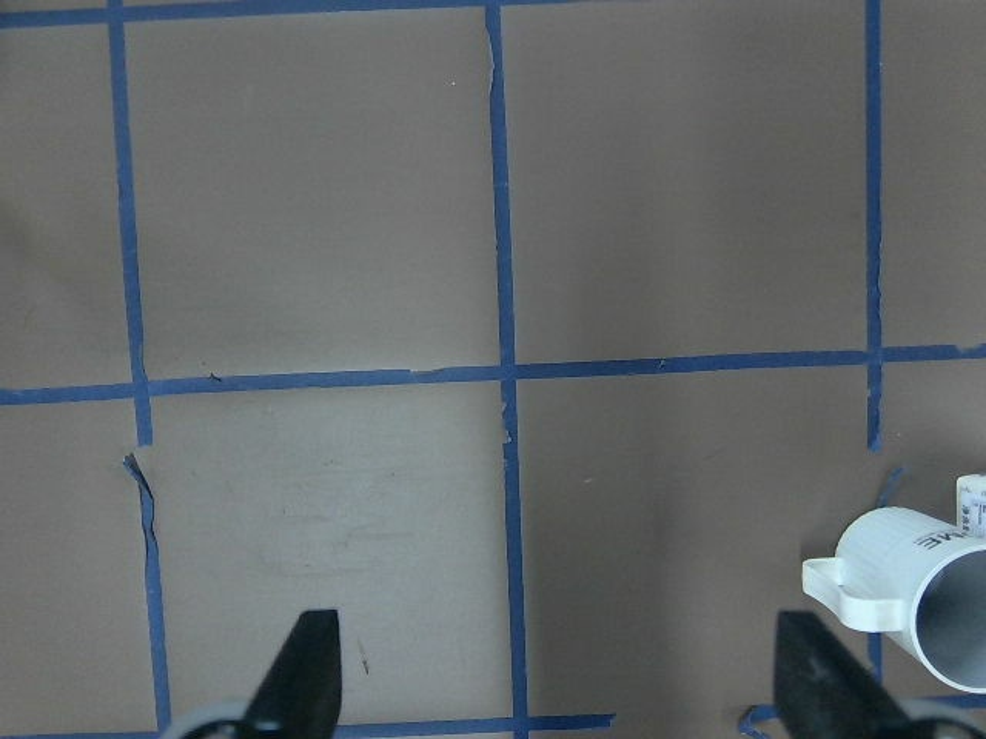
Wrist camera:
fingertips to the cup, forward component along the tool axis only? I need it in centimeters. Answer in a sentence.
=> It's 23.2 centimeters.
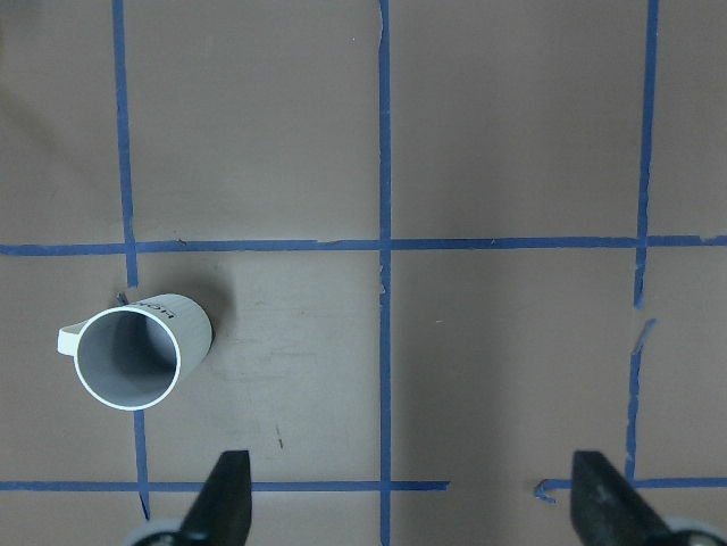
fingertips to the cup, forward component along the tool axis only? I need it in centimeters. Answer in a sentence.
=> It's 32.9 centimeters.
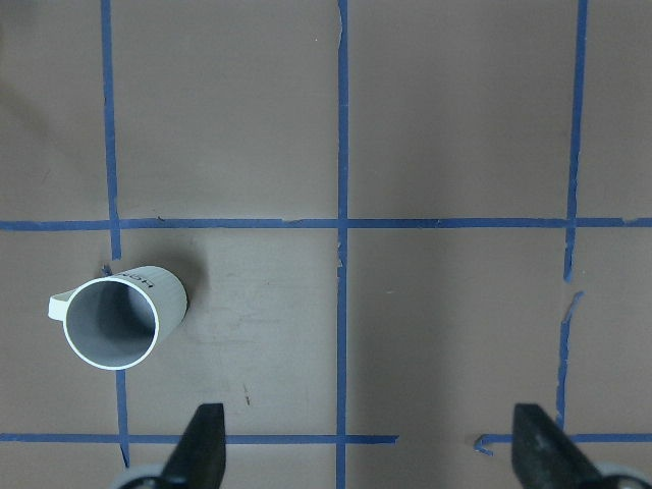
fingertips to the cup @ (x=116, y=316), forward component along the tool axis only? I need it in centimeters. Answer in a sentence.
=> It's 33.2 centimeters.
